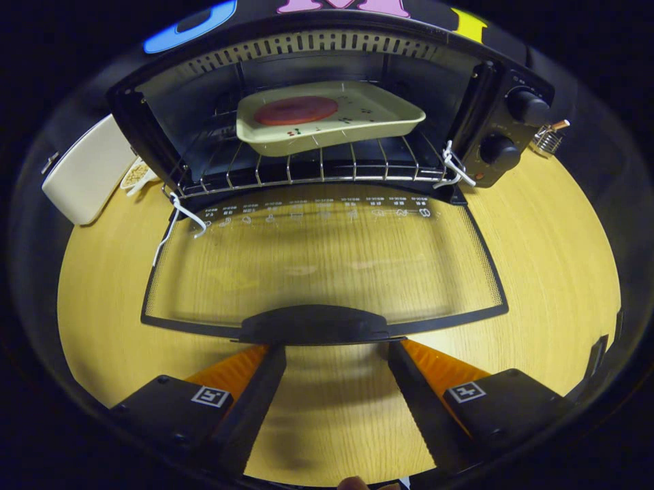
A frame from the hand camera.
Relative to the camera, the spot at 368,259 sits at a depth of 6.8 in.
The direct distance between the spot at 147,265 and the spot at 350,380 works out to 9.0 in.
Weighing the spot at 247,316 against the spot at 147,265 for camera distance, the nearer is the spot at 247,316.
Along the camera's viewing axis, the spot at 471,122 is 4.6 in out.
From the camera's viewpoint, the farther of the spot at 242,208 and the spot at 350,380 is the spot at 242,208.
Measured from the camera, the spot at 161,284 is 6.6 in away.
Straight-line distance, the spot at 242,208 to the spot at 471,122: 8.6 in.
